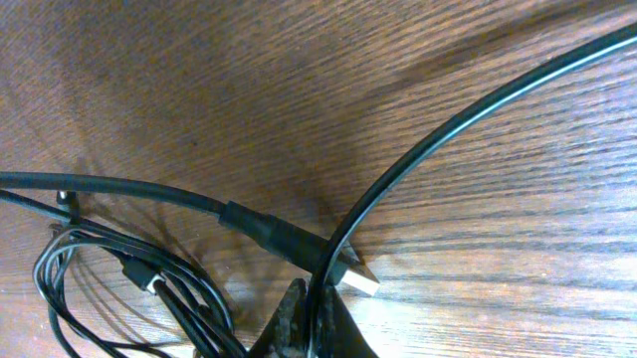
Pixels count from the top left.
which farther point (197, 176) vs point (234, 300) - Point (234, 300).
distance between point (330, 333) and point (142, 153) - 104 millimeters.
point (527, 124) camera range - 70 millimeters.
